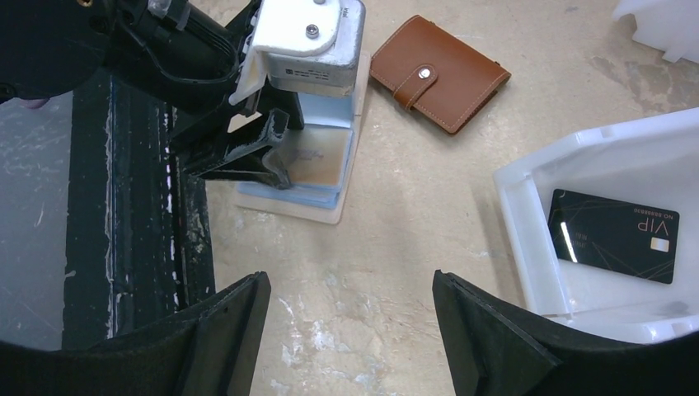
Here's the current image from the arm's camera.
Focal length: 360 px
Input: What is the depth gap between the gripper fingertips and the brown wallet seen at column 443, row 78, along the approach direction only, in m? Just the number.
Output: 0.201
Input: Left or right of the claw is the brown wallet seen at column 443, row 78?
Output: right
